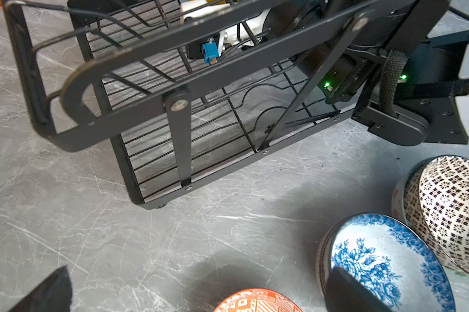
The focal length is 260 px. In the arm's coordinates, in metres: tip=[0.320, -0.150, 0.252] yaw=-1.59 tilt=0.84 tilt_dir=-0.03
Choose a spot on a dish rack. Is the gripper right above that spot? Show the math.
Dish rack: pixel (213, 125)
Where the gripper would land: (196, 256)
Offset right in the image: about 0.024 m
Offset up in the image: about 0.157 m
Image right, in the arm's axes = (cos(yaw), sin(yaw)) = (cos(-1.59), sin(-1.59)) = (-0.019, -1.000)
Image up, in the arm's axes = (-sin(yaw), cos(yaw)) = (1.000, -0.019)
Move = offset right * image right + offset up * image up = 0.024 * (-0.019, -1.000) + 0.157 * (1.000, -0.019) = (0.157, -0.027) m
Goal = tip + move = (0.320, -0.150) + (0.157, -0.027) = (0.477, -0.177) m
Distance to move = sqrt(0.157^2 + (-0.027)^2) = 0.159 m
Lined up (within 0.02 m)? 0.159 >= 0.02, so no
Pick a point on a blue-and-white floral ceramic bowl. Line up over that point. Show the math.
Blue-and-white floral ceramic bowl: pixel (378, 249)
Where the gripper would land: (196, 256)
Offset right in the image: about 0.201 m
Offset up in the image: about 0.007 m
Image right, in the arm's axes = (cos(yaw), sin(yaw)) = (cos(-1.59), sin(-1.59)) = (-0.019, -1.000)
Image up, in the arm's axes = (-sin(yaw), cos(yaw)) = (1.000, -0.019)
Move = offset right * image right + offset up * image up = 0.201 * (-0.019, -1.000) + 0.007 * (1.000, -0.019) = (0.003, -0.201) m
Goal = tip + move = (0.320, -0.150) + (0.003, -0.201) = (0.323, -0.351) m
Distance to move = sqrt(0.003^2 + (-0.201)^2) = 0.201 m
Lined up already (within 0.02 m)? 0.201 >= 0.02, so no
